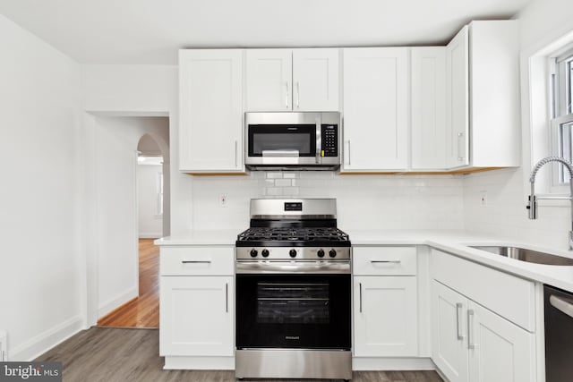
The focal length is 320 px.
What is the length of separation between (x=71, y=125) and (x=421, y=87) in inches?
116

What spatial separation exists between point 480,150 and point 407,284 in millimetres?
1009

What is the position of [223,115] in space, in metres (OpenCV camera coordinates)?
(-0.49, -0.58, 2.49)

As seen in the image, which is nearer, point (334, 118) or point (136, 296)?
point (334, 118)

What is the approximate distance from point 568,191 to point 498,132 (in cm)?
53

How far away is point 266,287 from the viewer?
212cm

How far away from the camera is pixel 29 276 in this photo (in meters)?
2.36

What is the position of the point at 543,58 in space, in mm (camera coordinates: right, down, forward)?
(1596, -824, 1997)

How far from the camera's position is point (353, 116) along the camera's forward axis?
2469mm

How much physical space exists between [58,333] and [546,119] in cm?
388

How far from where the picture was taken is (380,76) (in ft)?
8.12

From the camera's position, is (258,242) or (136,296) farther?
(136,296)

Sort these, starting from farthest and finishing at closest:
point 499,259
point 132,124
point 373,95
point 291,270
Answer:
1. point 132,124
2. point 373,95
3. point 291,270
4. point 499,259

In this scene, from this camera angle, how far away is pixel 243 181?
285 cm

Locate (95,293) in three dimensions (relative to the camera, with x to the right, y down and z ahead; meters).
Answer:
(-1.81, 0.97, 3.04)

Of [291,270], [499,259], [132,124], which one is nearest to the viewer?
[499,259]

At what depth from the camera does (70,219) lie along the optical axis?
9.18ft

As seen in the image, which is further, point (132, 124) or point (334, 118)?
point (132, 124)

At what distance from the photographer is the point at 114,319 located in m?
3.15

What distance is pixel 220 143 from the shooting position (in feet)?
8.16

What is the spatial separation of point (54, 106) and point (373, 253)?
2757mm

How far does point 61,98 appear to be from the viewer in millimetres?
2699

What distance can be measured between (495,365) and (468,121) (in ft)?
4.89
